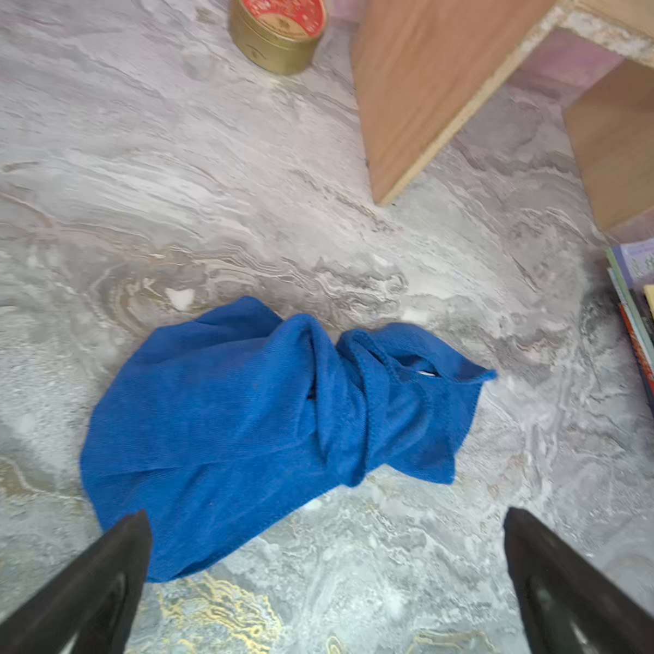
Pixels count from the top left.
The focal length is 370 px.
(1) to reach the cloth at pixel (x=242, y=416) do the jaws go right? Yes or no?
Solution: no
(2) How far forward is the cloth, measured from the fingertips along where the gripper points? Roughly is fine.
Solution: 134 millimetres
